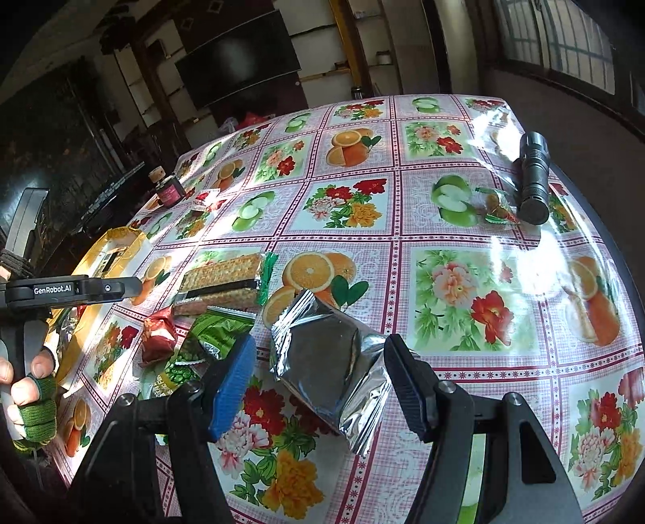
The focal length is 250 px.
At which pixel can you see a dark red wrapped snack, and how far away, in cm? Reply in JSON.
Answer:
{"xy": [158, 335], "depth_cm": 18.1}

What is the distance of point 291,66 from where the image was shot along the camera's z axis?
63.87 inches

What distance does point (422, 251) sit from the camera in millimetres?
196

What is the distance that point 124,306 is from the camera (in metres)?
0.266

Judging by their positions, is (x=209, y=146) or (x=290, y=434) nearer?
(x=290, y=434)

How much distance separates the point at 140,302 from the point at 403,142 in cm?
40.8

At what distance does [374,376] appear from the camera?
0.387 ft

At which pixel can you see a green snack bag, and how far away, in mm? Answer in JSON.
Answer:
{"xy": [202, 343], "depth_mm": 153}

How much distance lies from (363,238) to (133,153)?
372.0 cm

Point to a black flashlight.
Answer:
[532,177]

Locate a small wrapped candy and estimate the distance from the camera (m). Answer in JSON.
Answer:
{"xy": [498, 206], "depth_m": 0.183}

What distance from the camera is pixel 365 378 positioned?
0.385 ft

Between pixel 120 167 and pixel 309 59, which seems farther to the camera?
pixel 120 167

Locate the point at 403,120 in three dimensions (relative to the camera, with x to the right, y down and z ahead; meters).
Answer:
(0.131, -0.236, 0.318)

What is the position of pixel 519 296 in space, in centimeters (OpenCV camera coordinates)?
(14.9, 1.8, 14.0)

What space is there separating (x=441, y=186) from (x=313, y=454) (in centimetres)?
27.7

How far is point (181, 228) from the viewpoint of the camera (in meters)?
0.359

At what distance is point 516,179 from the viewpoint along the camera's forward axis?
213 millimetres

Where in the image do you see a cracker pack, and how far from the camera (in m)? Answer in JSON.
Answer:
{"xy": [222, 284], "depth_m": 0.205}

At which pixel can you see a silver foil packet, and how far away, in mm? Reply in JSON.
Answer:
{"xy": [329, 355], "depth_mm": 132}

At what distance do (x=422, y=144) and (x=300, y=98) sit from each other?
7.366 feet

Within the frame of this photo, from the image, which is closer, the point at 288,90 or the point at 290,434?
the point at 290,434

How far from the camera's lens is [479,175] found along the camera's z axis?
0.758 ft
